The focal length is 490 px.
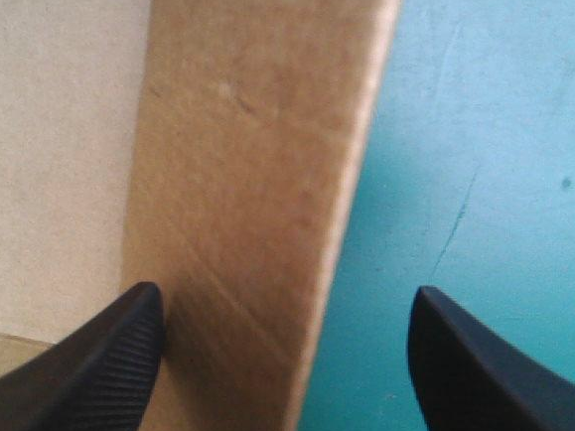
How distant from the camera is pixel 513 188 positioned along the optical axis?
0.588 ft

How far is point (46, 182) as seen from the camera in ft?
0.600

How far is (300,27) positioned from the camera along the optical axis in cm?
8.0

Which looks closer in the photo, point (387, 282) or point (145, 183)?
point (145, 183)

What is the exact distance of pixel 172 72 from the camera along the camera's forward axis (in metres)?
0.136

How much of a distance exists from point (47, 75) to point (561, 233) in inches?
7.64

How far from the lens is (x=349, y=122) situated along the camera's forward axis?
7.1cm

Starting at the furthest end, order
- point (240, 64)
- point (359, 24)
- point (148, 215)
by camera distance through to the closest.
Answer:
point (148, 215) → point (240, 64) → point (359, 24)

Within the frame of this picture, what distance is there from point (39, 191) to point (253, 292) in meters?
0.128

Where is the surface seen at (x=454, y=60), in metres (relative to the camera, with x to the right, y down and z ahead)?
(0.057, -0.053, 0.167)

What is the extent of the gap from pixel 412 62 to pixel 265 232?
10.7cm

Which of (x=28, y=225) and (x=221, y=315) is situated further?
(x=28, y=225)

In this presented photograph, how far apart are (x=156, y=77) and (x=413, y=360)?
109 millimetres

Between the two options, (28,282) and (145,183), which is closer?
(145,183)

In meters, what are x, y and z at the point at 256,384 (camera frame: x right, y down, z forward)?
(-0.006, 0.031, 0.093)

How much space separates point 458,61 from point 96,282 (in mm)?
157

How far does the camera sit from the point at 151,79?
15.6 cm

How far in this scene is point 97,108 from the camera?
0.572ft

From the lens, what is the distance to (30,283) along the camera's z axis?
19.5 cm

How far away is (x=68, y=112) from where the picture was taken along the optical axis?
0.575ft

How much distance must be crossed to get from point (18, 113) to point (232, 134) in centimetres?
11.5

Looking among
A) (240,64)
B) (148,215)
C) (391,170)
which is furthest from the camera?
(391,170)

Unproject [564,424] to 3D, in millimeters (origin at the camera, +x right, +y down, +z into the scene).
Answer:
(37, 28, 69)
